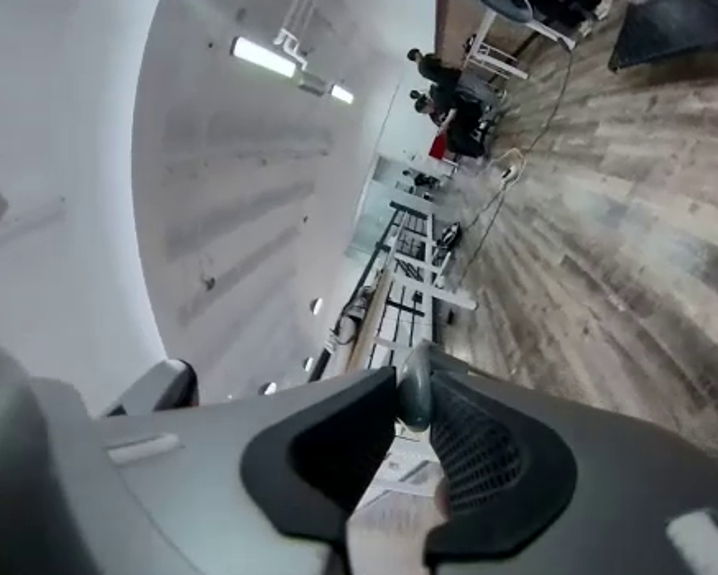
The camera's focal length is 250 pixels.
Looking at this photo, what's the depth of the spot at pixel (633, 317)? 1.30 meters
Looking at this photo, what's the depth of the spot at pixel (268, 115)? 9.71 meters
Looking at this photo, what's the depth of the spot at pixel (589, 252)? 2.00 meters
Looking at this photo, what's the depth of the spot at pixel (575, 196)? 2.37 meters
